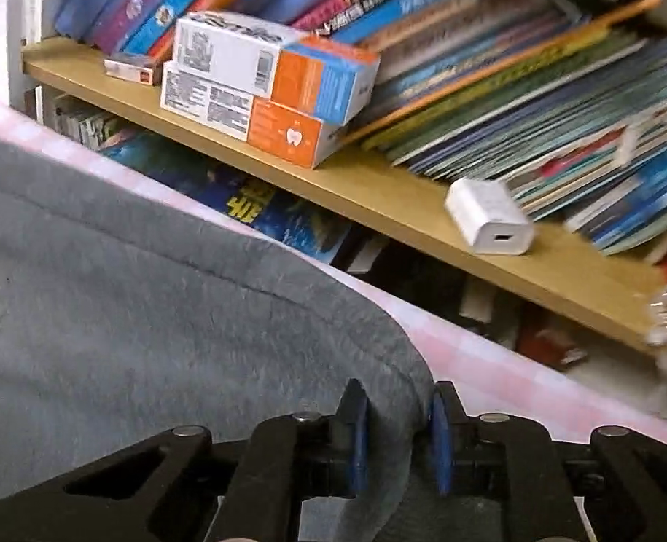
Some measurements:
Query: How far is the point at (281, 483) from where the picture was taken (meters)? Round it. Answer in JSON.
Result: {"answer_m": 0.07}
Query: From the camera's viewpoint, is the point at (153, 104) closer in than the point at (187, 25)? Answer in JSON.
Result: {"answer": false}
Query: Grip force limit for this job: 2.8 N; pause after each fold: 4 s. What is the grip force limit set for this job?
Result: 2.8 N
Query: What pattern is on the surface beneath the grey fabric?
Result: Pink and white checks
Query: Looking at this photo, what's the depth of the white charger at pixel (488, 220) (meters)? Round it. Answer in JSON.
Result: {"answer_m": 0.32}
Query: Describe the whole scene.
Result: A black two-fingered gripper is at a fold of soft grey fabric in the foreground. Behind it is a wooden shelf holding leaning books, small boxes and a white charger, with more items stored underneath.
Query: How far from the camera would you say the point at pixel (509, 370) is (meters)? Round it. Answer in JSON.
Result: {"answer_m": 0.32}
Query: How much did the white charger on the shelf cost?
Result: The photo can't show what the charger cost.
